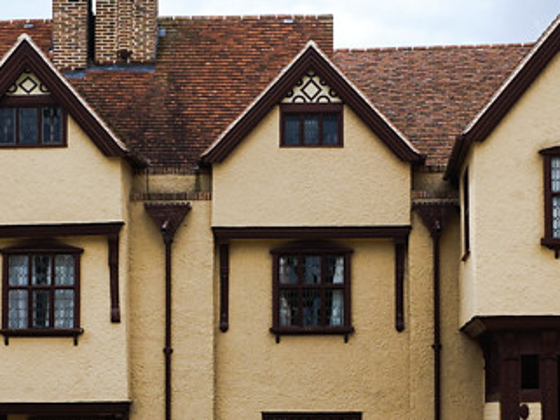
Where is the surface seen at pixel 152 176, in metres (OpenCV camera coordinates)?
(-2.60, -0.67, 26.44)

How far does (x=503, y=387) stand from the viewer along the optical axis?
22876 millimetres

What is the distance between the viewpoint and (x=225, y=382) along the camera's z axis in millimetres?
25890

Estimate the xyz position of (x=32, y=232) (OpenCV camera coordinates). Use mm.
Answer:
(-4869, 445, 25316)

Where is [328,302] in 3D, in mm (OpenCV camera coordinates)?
(988, 1877, 26187)

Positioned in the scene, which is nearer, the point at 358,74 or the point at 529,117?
the point at 529,117

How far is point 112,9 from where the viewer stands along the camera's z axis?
2949cm

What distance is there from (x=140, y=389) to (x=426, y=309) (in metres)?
5.96

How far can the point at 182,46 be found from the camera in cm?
2974

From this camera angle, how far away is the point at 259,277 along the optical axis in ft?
86.0

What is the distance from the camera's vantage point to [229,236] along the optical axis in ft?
85.5

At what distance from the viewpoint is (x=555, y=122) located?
2346 cm

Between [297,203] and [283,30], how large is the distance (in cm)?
554

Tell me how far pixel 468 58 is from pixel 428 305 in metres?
6.78

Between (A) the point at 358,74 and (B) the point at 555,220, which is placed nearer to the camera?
(B) the point at 555,220

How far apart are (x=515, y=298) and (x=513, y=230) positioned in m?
1.22

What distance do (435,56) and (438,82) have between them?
1115 millimetres

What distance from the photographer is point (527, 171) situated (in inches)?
920

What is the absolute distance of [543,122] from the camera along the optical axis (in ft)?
77.0

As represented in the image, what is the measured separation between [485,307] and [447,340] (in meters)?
3.09
